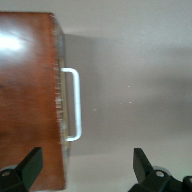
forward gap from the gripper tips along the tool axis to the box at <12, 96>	0.109m.
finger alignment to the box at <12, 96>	Left 0.138m; up 0.056m.
